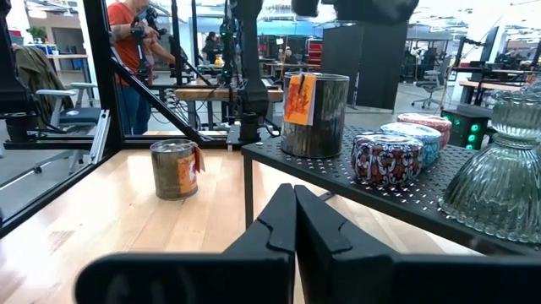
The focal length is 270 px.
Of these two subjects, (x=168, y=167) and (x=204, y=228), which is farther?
(x=168, y=167)

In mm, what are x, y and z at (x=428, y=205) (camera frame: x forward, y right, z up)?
(233, 135, -45)

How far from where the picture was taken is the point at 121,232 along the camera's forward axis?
1.314 ft

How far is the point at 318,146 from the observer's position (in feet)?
1.079

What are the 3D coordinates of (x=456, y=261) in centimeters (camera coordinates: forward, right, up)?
(3.5, 2.4, -1.4)

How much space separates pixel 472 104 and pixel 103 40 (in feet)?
11.410

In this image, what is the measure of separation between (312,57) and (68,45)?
327.3 cm

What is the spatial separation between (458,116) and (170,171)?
2707 mm

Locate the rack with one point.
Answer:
(397, 198)

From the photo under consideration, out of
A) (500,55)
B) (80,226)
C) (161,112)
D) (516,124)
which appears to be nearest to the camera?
(516,124)

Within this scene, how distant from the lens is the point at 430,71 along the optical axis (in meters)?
3.820

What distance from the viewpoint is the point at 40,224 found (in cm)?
41.8

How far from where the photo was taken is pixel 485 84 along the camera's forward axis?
8.265 feet

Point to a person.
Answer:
[133,52]

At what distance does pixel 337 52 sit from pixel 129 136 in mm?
3199

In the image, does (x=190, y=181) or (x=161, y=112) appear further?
(x=161, y=112)

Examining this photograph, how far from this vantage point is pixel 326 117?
0.318 meters

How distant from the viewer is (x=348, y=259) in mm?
56

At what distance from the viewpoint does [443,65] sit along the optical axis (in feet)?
12.248
